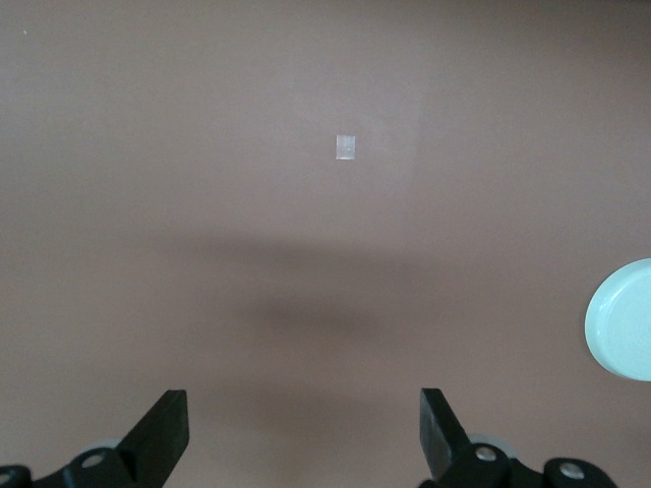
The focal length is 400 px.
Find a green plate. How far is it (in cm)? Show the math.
Pixel: (626, 320)
Edges: (617, 270), (617, 374)
Size in the image = 374 − 270 = 104 px
Real size ≈ 14.9 cm
Distance from the camera = focal length × real size / size in the image = 400 × 14.9 / 104 = 57.3 cm
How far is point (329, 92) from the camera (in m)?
0.501
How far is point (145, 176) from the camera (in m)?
0.523
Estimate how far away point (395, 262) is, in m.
0.539
